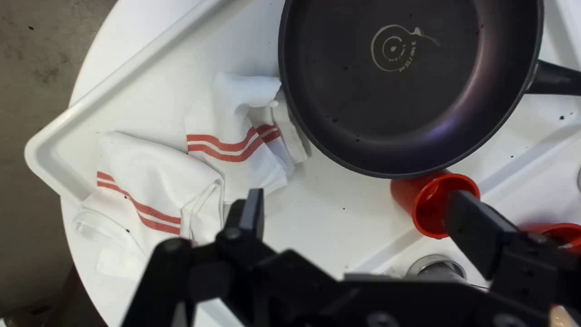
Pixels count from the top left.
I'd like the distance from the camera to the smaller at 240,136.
376mm
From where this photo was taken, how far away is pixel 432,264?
502mm
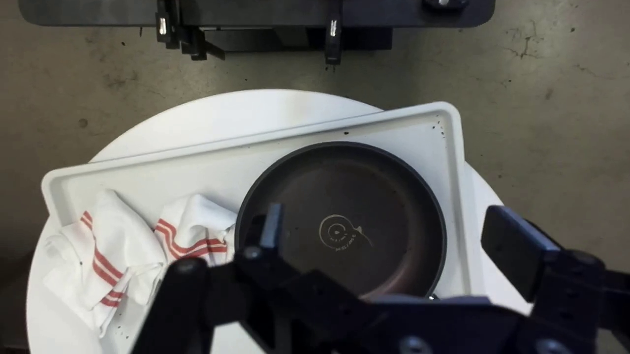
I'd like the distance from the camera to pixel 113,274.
580mm
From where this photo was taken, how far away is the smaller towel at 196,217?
515mm
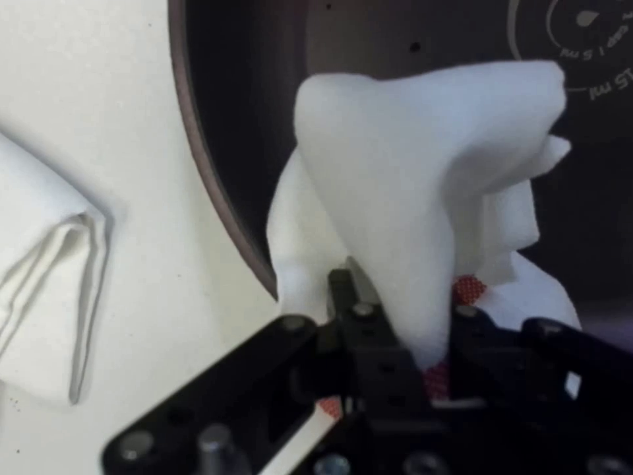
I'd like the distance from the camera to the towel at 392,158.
118mm
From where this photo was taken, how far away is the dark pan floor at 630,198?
205mm
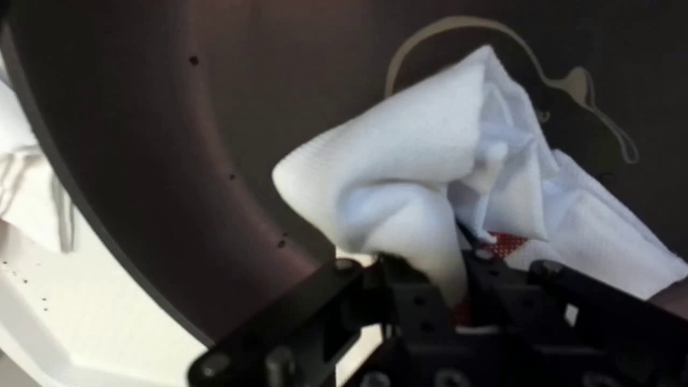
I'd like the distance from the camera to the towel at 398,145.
119mm
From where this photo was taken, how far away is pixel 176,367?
346mm
